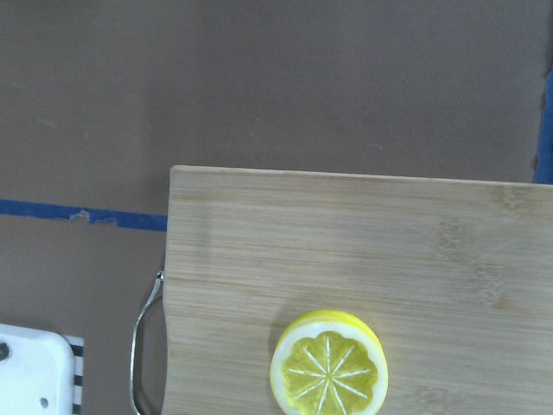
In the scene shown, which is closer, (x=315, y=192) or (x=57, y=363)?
(x=315, y=192)

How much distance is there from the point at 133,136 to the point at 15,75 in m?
0.093

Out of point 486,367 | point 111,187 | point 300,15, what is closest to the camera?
point 486,367

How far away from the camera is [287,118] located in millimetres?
237

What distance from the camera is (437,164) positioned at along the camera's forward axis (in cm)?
22.4

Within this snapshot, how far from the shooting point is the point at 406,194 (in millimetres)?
212

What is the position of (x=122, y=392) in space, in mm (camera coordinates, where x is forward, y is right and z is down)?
(259, -101, 121)

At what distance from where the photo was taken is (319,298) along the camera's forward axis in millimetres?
220

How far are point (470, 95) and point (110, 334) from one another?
262mm

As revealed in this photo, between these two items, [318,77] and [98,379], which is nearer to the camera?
[318,77]

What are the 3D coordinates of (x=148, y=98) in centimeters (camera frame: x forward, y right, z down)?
(25.0, -8.1, -6.7)

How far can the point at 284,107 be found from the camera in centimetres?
23.7

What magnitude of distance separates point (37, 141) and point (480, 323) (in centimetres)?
28.9

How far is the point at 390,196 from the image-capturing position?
0.213 meters

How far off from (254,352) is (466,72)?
19.6 centimetres

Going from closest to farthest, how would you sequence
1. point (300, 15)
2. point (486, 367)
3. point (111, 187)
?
point (486, 367) < point (300, 15) < point (111, 187)

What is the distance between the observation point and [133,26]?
25.0 centimetres

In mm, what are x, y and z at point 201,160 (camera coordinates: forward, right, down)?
(246, -47, -28)

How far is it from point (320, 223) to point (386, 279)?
0.046 meters

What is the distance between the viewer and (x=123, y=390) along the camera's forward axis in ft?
0.849

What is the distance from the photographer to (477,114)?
220 millimetres

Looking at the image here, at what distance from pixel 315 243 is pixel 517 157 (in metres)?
0.119

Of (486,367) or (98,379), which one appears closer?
(486,367)
